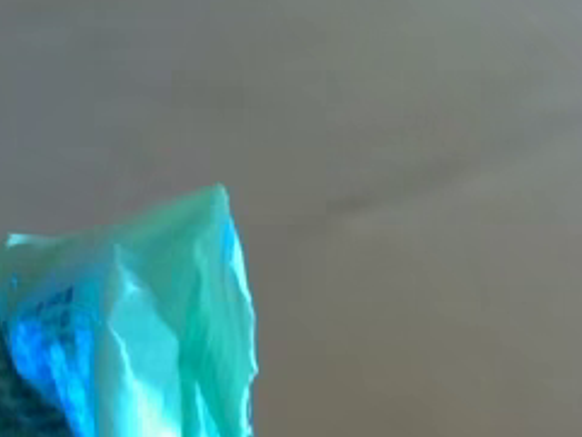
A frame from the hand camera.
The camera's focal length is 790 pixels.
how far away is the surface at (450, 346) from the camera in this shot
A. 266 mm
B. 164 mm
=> A.
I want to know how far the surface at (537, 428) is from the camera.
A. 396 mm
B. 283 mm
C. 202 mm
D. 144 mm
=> B.
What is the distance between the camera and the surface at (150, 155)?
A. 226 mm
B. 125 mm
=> A.
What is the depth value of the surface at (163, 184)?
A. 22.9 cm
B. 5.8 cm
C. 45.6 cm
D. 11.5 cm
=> A.
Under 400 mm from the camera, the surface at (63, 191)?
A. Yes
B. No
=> A.
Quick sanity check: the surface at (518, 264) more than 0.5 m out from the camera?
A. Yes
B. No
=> B.
